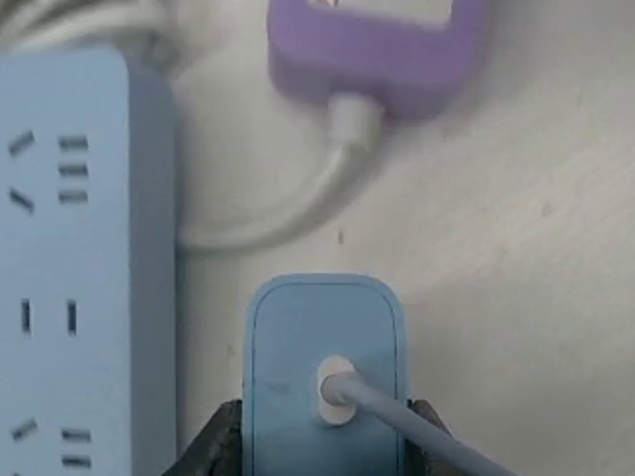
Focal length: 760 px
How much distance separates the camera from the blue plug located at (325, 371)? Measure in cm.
approx. 12.4 cm
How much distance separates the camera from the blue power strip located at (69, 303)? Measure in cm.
approx. 18.7 cm
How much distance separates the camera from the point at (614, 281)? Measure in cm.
approx. 18.7 cm
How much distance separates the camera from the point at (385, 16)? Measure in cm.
approx. 18.5 cm
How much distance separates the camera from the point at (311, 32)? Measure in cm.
approx. 18.5 cm
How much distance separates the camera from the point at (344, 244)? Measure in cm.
approx. 20.9 cm
